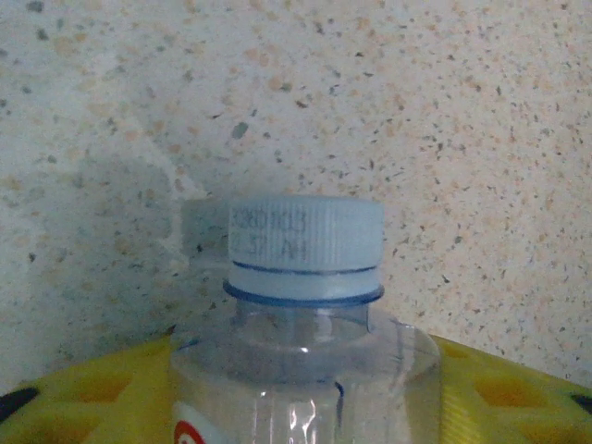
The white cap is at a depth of 6.8 cm.
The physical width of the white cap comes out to 2.0 cm.
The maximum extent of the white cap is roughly 3.2 cm.
